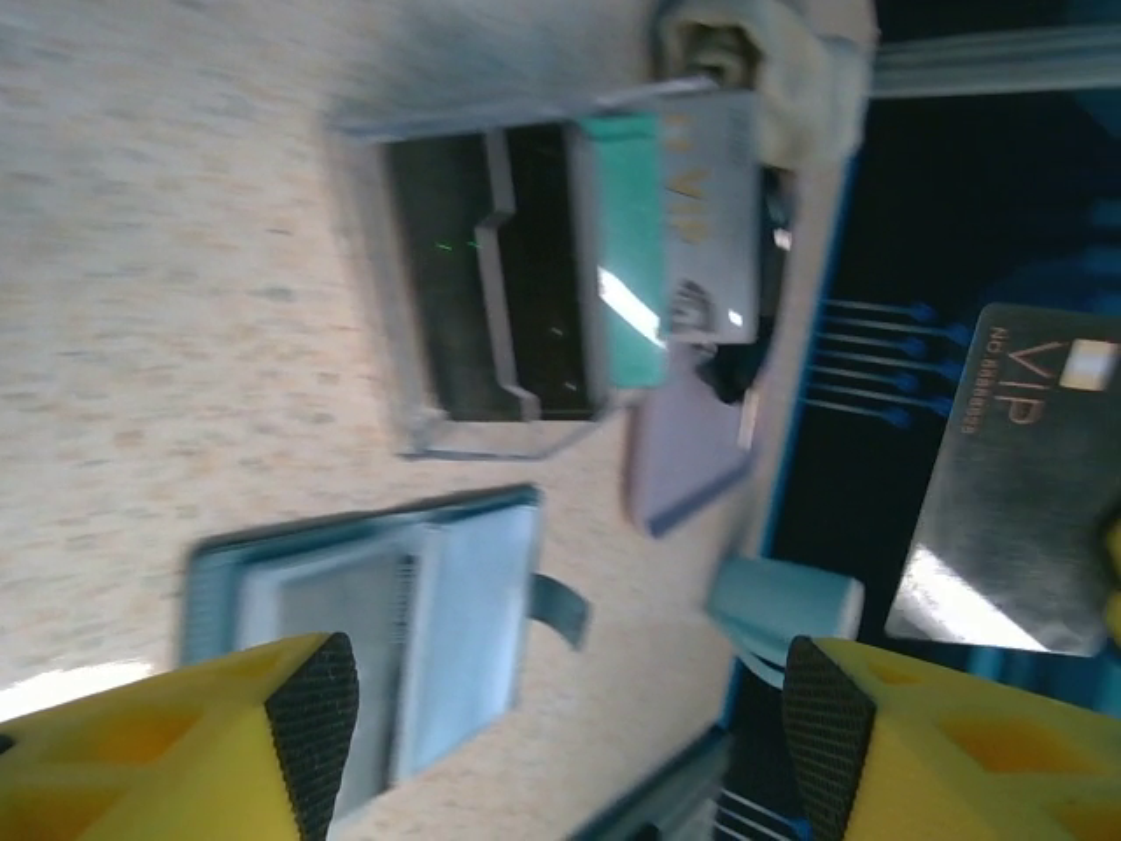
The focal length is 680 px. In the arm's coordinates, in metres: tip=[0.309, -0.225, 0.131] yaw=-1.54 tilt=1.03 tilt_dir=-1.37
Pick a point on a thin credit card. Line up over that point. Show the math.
Thin credit card: pixel (1006, 573)
Spot straight below the gripper: (118, 479)
Offset right in the picture ≈ 0.117 m
Offset up in the picture ≈ -0.029 m
Picture right, in the arm's axes = (cos(yaw), sin(yaw)) = (cos(-1.54), sin(-1.54)) = (0.031, -1.000)
Picture up, in the arm's axes = (-sin(yaw), cos(yaw)) = (1.000, 0.031)
Move = offset right · picture right + offset up · picture up = 0.117 · (0.031, -1.000) + (-0.029) · (1.000, 0.031) = (-0.025, -0.118) m
Target = tip + move = (0.309, -0.225) + (-0.025, -0.118) = (0.284, -0.343) m
Distance to move = √((-0.025)² + (-0.118)²) = 0.121 m
Lined up before the move (within 0.02 m)? 0.121 ≥ 0.02, so no
